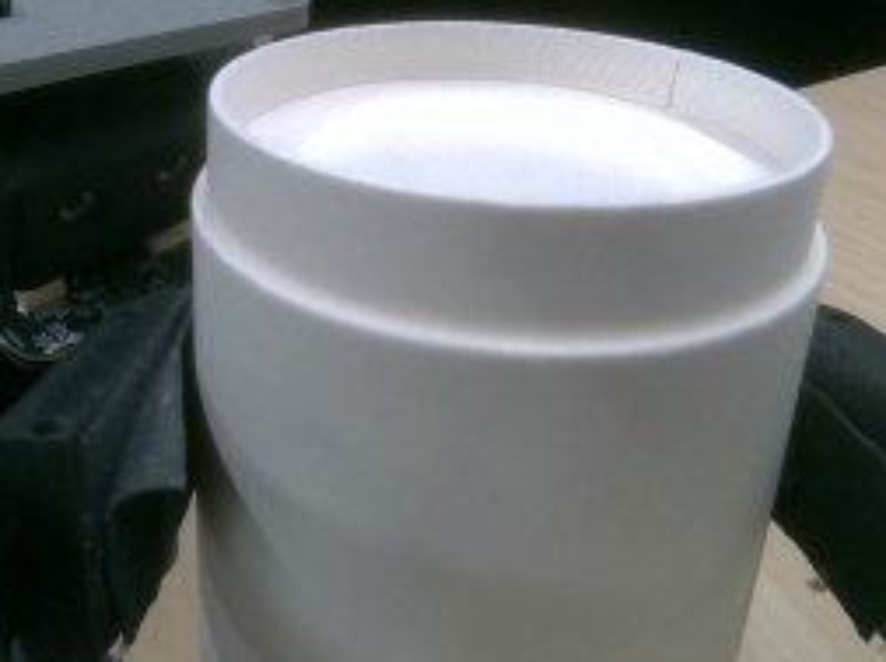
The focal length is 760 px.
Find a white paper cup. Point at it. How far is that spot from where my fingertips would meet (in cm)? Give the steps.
Where the fingertips would meet: at (458, 324), depth ≈ 11.2 cm
White paper cup: at (509, 271), depth ≈ 5.4 cm
Forward = object depth − fingertip depth = 5.4 − 11.2 = -5.8 cm
Right of the fingertips ≈ -0.1 cm
Down from the fingertips ≈ -0.7 cm
Straight-line distance = √(forward² + right² + down²) = √((-5.8)² + (-0.1)² + (-0.7)²) = 5.8 cm
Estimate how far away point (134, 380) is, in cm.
7.5
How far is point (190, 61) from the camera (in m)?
0.14
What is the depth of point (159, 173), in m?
0.14
